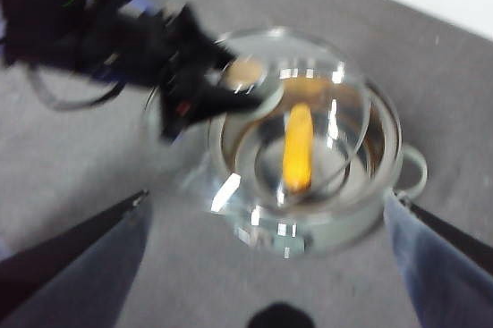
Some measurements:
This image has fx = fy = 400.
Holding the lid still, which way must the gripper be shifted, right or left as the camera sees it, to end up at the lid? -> Right
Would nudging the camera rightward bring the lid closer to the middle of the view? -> Yes
